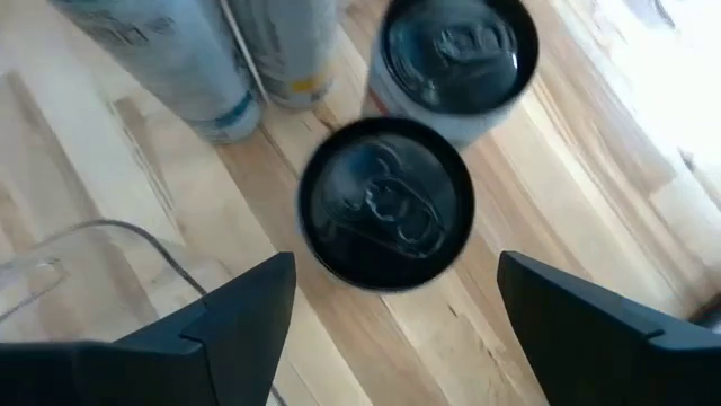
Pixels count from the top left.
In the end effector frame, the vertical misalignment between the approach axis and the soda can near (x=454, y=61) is 6 centimeters up.
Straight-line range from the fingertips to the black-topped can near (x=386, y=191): 3 centimeters.
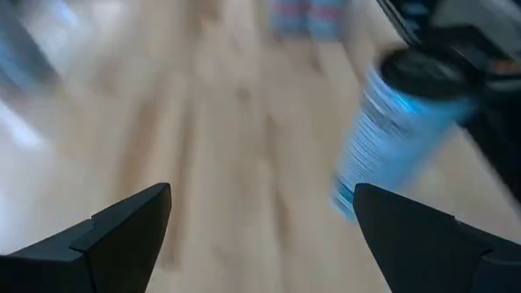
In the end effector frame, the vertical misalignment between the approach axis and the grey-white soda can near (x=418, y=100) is 3 centimeters up.
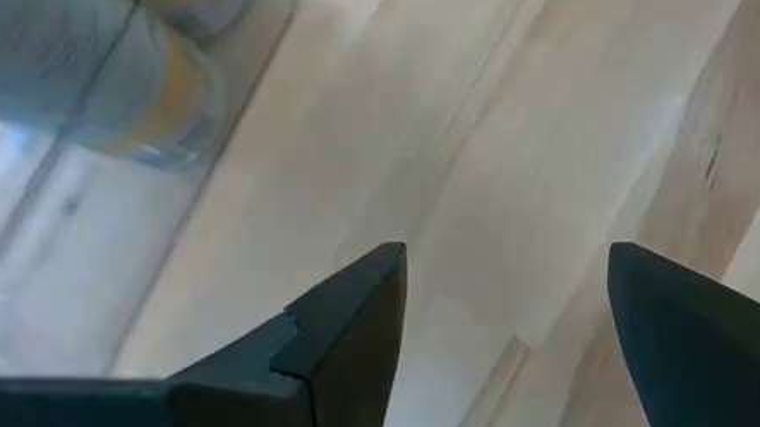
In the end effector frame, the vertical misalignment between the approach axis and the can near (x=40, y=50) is 4 centimeters up.
